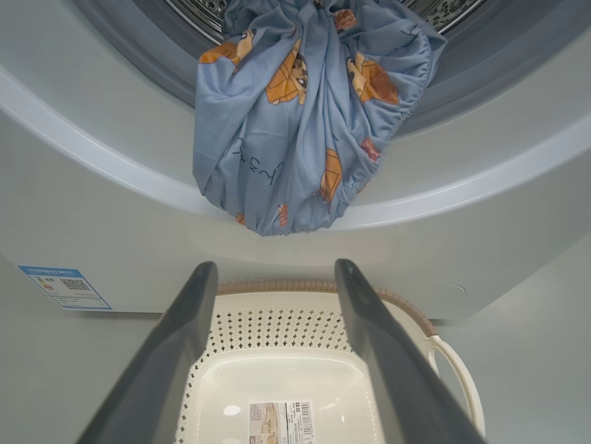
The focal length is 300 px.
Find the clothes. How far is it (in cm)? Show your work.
Pixel: (301, 123)
Edge pixels: (213, 48), (383, 151)
Apparent size = √((383 - 213)² + (151 - 48)²) = 199 px
Actual size ≈ 12.4 cm
Distance from the camera = focal length × actual size / apparent size = 300 × 12.4 / 199 = 18.7 cm
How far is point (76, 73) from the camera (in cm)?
19.4
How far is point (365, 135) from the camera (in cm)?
19.3
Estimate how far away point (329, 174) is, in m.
0.203
